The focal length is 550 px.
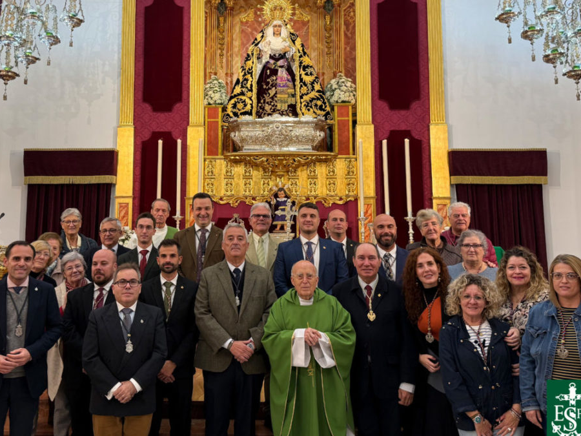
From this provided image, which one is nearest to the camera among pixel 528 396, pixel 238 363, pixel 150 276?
pixel 528 396

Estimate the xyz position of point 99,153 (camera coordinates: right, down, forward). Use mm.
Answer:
(-2603, -882, 7590)

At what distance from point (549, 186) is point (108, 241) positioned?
5953 mm

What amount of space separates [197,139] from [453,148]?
11.7 ft

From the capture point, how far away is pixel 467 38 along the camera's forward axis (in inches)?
308

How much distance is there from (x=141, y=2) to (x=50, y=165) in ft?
8.82

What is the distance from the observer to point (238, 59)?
28.1 feet

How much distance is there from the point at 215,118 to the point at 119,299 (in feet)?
16.2

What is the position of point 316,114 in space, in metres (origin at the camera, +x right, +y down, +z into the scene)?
(0.36, -1.41, 7.52)

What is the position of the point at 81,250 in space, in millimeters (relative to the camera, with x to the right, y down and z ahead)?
(-1680, 259, 4465)

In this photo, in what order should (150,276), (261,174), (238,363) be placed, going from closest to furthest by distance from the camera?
(238,363)
(150,276)
(261,174)

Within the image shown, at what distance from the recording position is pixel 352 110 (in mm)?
7820

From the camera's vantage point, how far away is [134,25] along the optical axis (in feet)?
26.1

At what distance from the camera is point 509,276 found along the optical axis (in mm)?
2938

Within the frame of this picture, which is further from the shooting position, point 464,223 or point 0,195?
point 0,195

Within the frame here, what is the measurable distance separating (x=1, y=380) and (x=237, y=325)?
1326 millimetres

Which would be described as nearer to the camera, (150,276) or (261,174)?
(150,276)

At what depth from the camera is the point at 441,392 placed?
2.96m

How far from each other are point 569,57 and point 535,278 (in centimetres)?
374

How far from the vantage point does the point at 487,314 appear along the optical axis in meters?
2.81

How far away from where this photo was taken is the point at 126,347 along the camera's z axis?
3.08m

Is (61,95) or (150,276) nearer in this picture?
(150,276)

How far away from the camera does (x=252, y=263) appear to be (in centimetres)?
389
